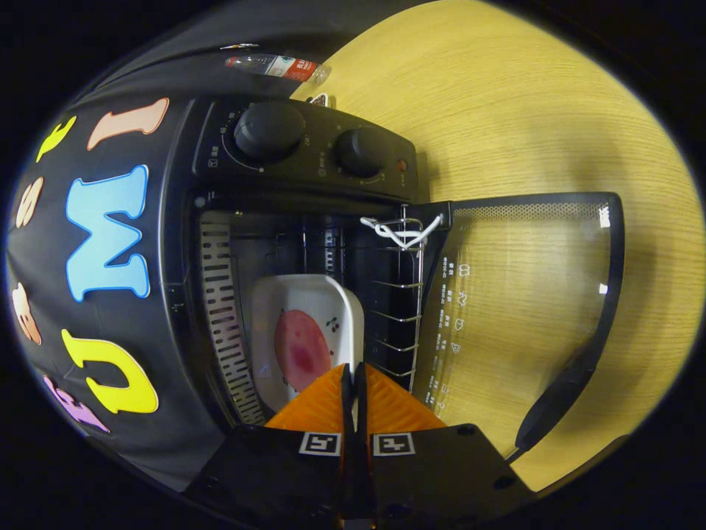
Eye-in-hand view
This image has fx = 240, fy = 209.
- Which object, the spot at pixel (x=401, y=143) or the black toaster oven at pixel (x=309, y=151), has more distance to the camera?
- I think the spot at pixel (x=401, y=143).
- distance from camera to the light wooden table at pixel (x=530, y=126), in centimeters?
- The light wooden table at pixel (x=530, y=126) sits about 10.5 cm away.
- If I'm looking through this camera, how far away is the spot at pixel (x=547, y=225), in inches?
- It's about 4.4 in away.
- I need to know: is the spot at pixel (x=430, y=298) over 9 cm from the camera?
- Yes.
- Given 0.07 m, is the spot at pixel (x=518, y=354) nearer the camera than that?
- No.
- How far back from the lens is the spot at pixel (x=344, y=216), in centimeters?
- 14.8 cm.
